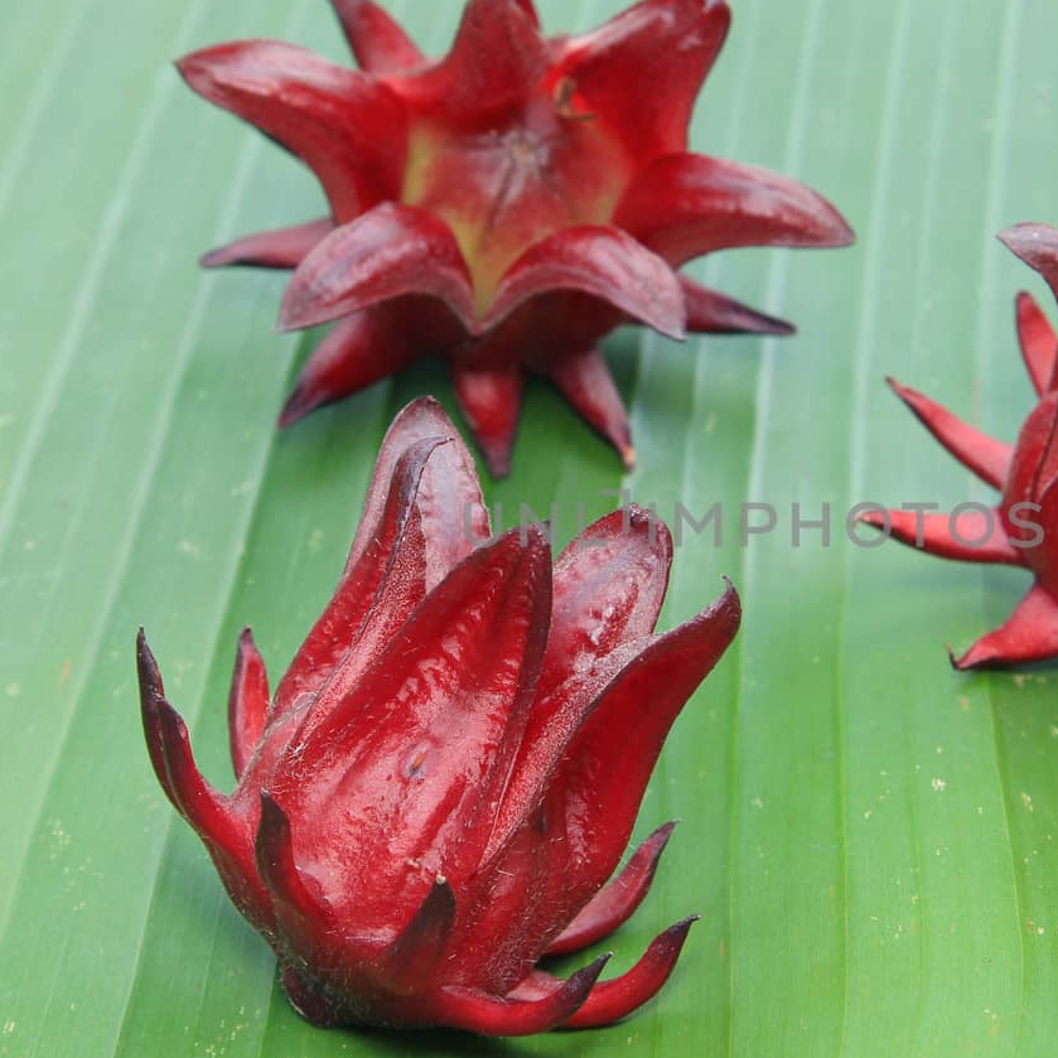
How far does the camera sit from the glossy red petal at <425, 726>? 17.6 cm
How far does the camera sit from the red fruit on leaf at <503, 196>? 22.2 cm
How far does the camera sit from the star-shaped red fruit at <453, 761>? 17.5 cm
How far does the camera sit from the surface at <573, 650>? 17.9 cm
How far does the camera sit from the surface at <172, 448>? 23.0 cm
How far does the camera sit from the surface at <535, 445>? 23.2 cm
